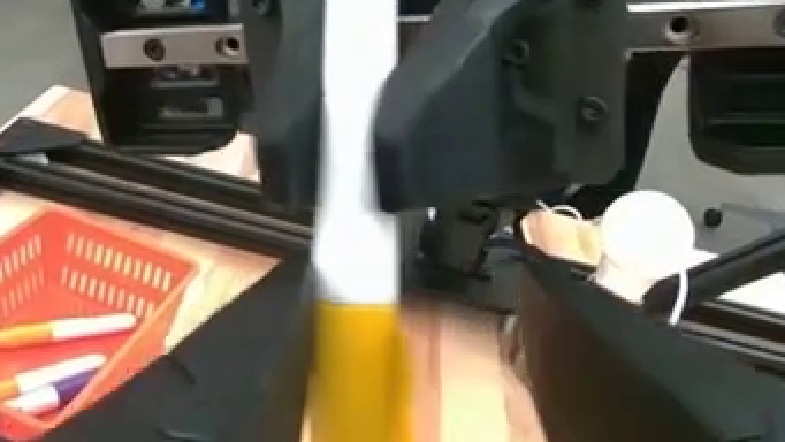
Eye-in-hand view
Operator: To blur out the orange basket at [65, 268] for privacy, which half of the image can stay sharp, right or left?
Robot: right
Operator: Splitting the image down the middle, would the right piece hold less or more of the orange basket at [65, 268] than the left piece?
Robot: less
